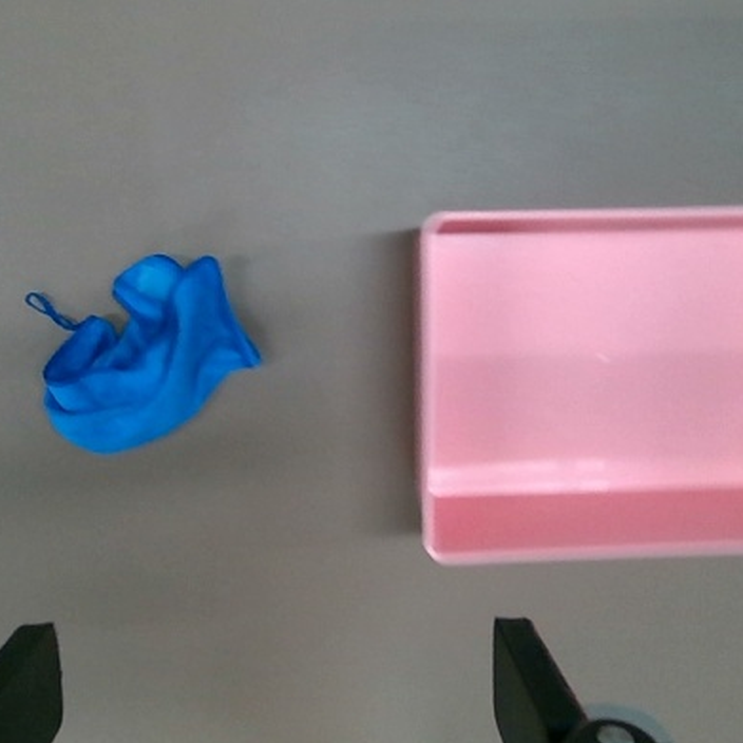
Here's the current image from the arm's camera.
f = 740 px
1. From the tips of the fingers, how far forward along the approach axis is the wadded bright blue cloth seen at (x=124, y=386)? [centimetres]
40.9 cm
